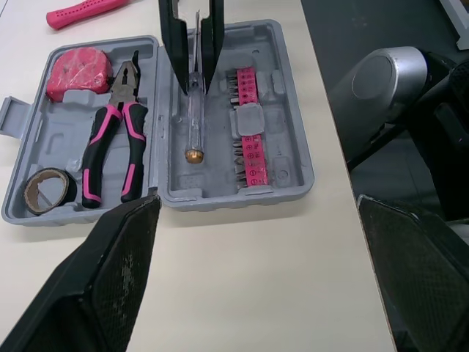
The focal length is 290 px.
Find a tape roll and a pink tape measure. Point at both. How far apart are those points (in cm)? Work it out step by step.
Tape roll: at (69, 196), depth ≈ 23.2 cm
Pink tape measure: at (78, 71), depth ≈ 28.1 cm
Offset across the image ≈ 12.2 cm
Depth offset = 28.1 − 23.2 = 4.9 cm
Total distance = √(offset across the image² + depth offset²) = √(12.2² + 4.9²) = 13.1 cm
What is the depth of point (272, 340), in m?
0.188
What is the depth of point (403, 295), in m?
0.076
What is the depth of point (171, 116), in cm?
25.1
